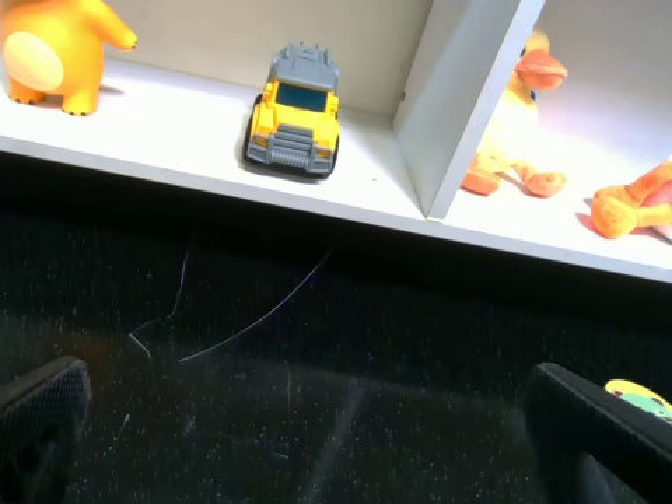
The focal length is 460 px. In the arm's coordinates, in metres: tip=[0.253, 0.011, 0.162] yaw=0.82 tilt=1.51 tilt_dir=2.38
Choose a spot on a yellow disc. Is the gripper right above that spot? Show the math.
Yellow disc: at (641, 394)
Where the gripper would land: below the picture
Gap right in the picture: about 0.299 m
Gap up in the picture: about 0.194 m
Picture right, in the arm's axes = (cos(yaw), sin(yaw)) = (cos(0.82), sin(0.82)) = (0.682, 0.731)
Picture up, in the arm's axes = (-sin(yaw), cos(yaw)) = (-0.731, 0.682)
Move = gap right * picture right + gap up * picture up = 0.299 * (0.682, 0.731) + 0.194 * (-0.731, 0.682) = (0.062, 0.351) m
Target = tip + move = (0.253, 0.011) + (0.062, 0.351) = (0.315, 0.362) m
Length of the move = sqrt(0.062^2 + 0.351^2) = 0.356 m
Lined up (within 0.02 m)? 0.356 >= 0.02, so no
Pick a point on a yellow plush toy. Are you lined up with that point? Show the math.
Yellow plush toy: at (510, 140)
Where the gripper would land: below the picture
Gap right in the picture: about 0.160 m
Gap up in the picture: about 0.287 m
Picture right, in the arm's axes = (cos(yaw), sin(yaw)) = (cos(0.82), sin(0.82)) = (0.682, 0.731)
Picture up, in the arm's axes = (-sin(yaw), cos(yaw)) = (-0.731, 0.682)
Move = gap right * picture right + gap up * picture up = 0.160 * (0.682, 0.731) + 0.287 * (-0.731, 0.682) = (-0.101, 0.313) m
Target = tip + move = (0.253, 0.011) + (-0.101, 0.313) = (0.152, 0.324) m
Length of the move = sqrt((-0.101)^2 + 0.313^2) = 0.329 m
Lined up (within 0.02 m)? 0.329 >= 0.02, so no
